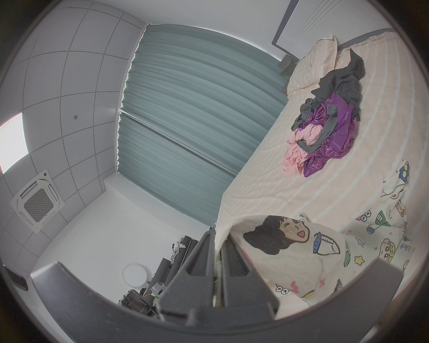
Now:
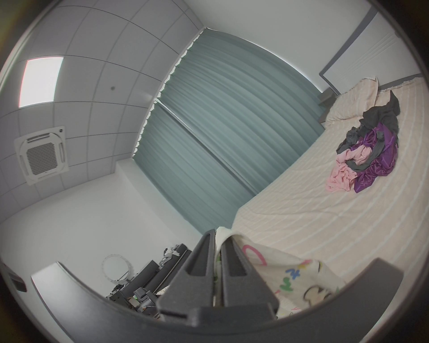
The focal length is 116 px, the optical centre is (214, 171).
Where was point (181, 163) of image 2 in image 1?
[162, 164]
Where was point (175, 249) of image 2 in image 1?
[181, 242]
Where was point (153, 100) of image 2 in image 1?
[117, 111]
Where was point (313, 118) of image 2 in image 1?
[276, 89]
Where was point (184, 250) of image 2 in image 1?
[189, 241]
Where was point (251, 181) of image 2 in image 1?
[229, 165]
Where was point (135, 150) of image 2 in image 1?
[117, 163]
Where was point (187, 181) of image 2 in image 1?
[172, 179]
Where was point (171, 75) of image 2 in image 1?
[126, 82]
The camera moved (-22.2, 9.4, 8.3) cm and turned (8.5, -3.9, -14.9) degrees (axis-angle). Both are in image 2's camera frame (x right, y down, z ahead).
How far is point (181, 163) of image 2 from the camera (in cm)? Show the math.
Same point in image 1: (162, 164)
Lens distortion: small
Without the rotation = (162, 164) rotated by (-8.5, 3.9, 14.9) degrees = (173, 169)
Disparity in x = 173 - 181 = -8 px, too small to triangulate
Estimated depth ≈ 209.6 cm
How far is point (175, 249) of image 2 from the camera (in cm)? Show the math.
Same point in image 1: (181, 242)
Lens distortion: too large to triangulate
Estimated depth ≈ 190.7 cm
